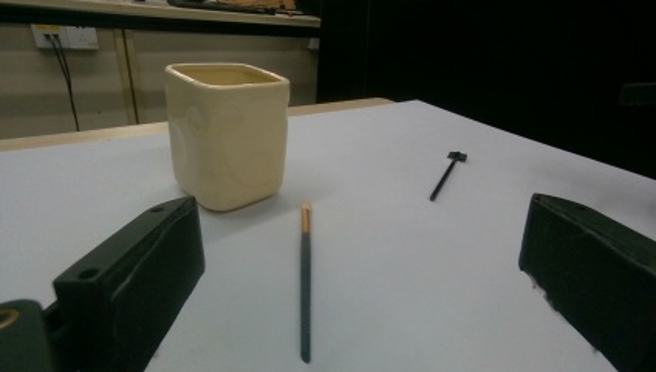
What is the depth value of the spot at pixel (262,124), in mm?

Around 272 millimetres.

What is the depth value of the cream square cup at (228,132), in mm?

Around 254 millimetres.

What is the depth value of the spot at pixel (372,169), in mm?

Around 411 millimetres.

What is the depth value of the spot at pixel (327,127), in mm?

Around 524 millimetres.

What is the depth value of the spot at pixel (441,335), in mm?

Around 210 millimetres.

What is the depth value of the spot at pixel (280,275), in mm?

Around 239 millimetres.

